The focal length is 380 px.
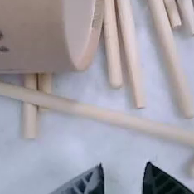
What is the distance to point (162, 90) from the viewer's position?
6.99 inches

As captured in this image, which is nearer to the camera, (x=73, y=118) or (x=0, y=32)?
(x=0, y=32)

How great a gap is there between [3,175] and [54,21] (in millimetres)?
94

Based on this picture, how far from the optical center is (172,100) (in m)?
0.176

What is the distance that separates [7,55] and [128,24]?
0.217 feet

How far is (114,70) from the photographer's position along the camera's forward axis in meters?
0.173

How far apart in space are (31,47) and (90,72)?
5.8 centimetres

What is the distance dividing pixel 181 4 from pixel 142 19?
0.81 inches

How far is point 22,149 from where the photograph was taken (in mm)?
182

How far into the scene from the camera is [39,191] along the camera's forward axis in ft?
0.586

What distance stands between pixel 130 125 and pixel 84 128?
0.023 m

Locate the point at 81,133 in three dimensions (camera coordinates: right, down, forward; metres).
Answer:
(-0.007, 0.017, 0.179)

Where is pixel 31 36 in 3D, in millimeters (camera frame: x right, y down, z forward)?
(-21, -20, 123)

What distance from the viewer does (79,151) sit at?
0.585ft

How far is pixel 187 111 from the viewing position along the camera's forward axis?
169mm

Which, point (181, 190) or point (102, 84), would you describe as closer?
point (181, 190)

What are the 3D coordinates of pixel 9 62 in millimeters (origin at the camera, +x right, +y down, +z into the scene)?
(-31, -12, 135)

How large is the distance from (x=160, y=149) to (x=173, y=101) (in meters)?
0.023

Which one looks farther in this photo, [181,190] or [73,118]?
[73,118]

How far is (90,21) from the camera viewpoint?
0.167m

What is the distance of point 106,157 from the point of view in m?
0.176
